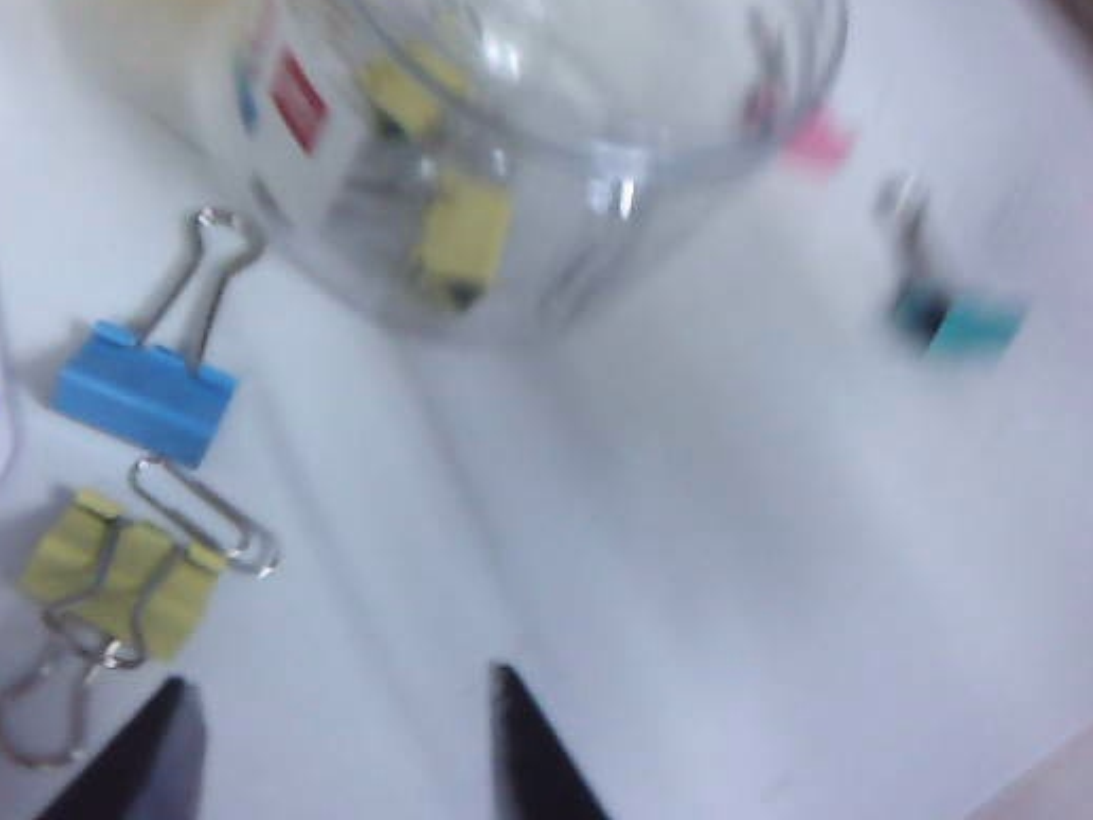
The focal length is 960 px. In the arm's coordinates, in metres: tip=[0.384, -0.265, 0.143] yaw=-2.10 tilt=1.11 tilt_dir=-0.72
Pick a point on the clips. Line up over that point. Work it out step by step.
Clips: at (128, 573)
Where the gripper would land: (218, 776)
Error right in the image ≈ -0.019 m
Error up in the image ≈ 0.027 m
Image right, in the arm's axes = (cos(yaw), sin(yaw)) = (cos(-2.10), sin(-2.10)) = (-0.505, -0.863)
Image up, in the arm's axes = (-sin(yaw), cos(yaw)) = (0.863, -0.505)
Move = error right × image right + error up × image up = -0.019 × (-0.505, -0.863) + 0.027 × (0.863, -0.505) = (0.033, 0.003) m
New position = tip + move = (0.384, -0.265) + (0.033, 0.003) = (0.417, -0.262) m
Length of the move = √(0.033² + 0.003²) = 0.033 m
Already lined up (within 0.02 m)? 0.033 ≥ 0.02, so no
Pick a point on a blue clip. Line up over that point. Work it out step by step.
Blue clip: at (149, 390)
Where the gripper would land: (218, 776)
Error right in the image ≈ -0.021 m
Error up in the image ≈ 0.054 m
Image right, in the arm's axes = (cos(yaw), sin(yaw)) = (cos(-2.10), sin(-2.10)) = (-0.505, -0.863)
Image up, in the arm's axes = (-sin(yaw), cos(yaw)) = (0.863, -0.505)
Move = error right × image right + error up × image up = -0.021 × (-0.505, -0.863) + 0.054 × (0.863, -0.505) = (0.057, -0.009) m
New position = tip + move = (0.384, -0.265) + (0.057, -0.009) = (0.441, -0.274) m
Length of the move = √(0.057² + (-0.009)²) = 0.058 m
Already lined up (within 0.02 m)? 0.058 ≥ 0.02, so no
